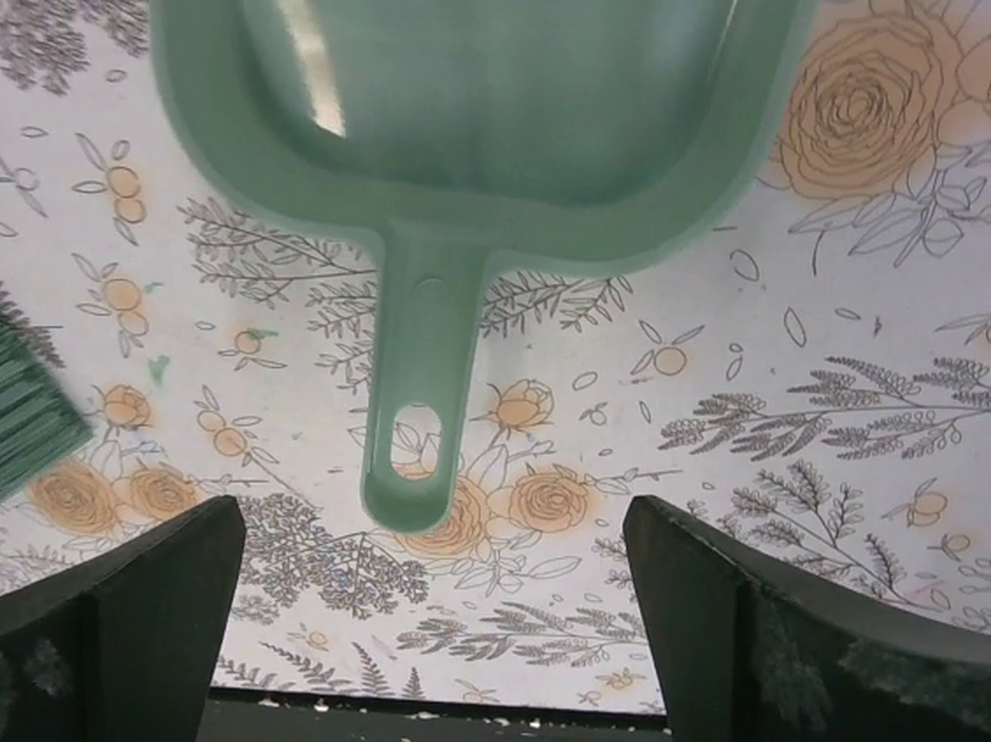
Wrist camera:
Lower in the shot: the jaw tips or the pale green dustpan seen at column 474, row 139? the jaw tips
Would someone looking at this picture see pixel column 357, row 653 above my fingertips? no
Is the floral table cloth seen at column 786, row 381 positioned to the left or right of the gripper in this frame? right
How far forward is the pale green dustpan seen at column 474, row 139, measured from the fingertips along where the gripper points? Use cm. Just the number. 9.2
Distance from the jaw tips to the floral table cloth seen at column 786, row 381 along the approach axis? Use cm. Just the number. 5.9
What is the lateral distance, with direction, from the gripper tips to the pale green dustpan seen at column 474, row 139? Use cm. right: 1.2
